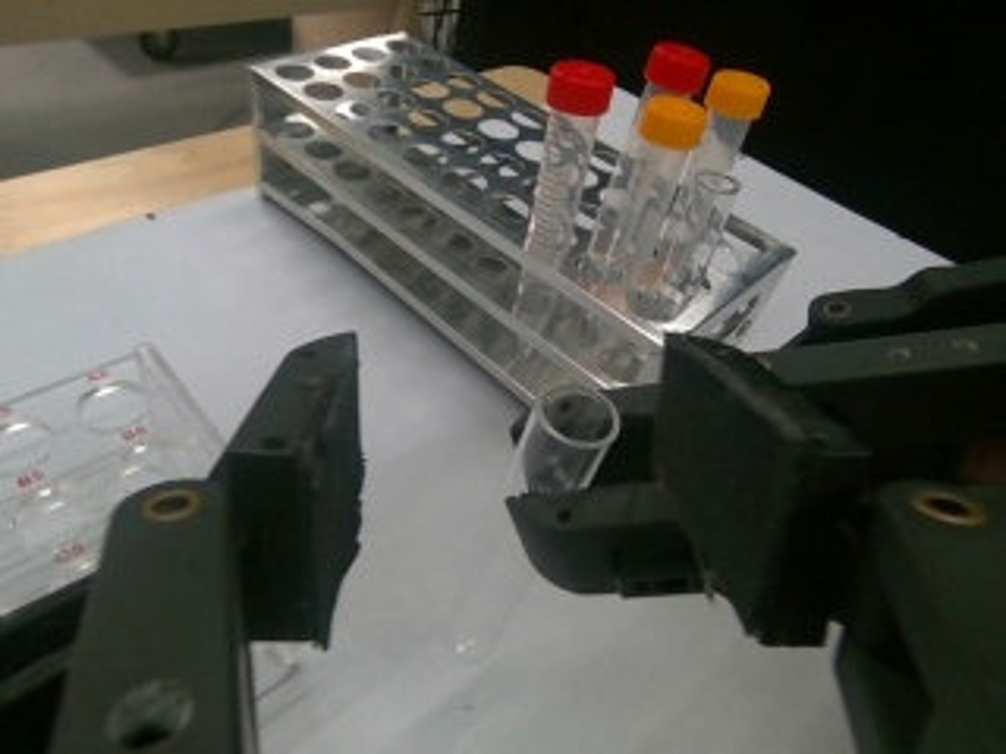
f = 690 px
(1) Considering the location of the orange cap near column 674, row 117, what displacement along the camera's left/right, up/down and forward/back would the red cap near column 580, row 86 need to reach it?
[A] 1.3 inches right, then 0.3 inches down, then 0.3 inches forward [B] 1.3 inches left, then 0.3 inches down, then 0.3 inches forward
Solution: A
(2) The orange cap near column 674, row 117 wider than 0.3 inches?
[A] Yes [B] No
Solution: A
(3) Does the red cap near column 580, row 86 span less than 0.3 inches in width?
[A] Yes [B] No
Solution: B
